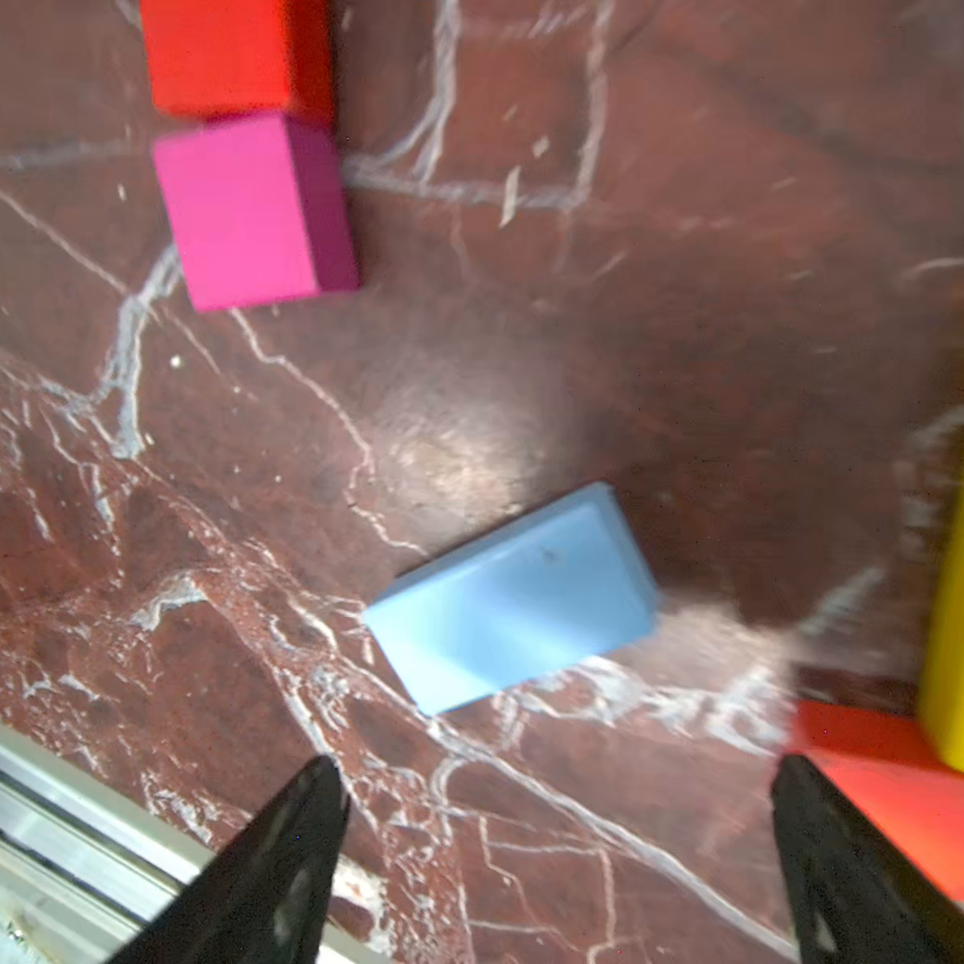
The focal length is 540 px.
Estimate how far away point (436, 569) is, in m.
0.122
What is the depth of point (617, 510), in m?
0.114
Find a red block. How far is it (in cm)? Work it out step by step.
Location: (237, 55)
Edges: (148, 64), (330, 64)
Size in the image = 330 - 148 = 182 px
True size ≈ 3.2 cm
Depth = focal length × true size / size in the image = 540 × 3.2 / 182 = 9.5 cm
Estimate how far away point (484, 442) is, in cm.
12.2
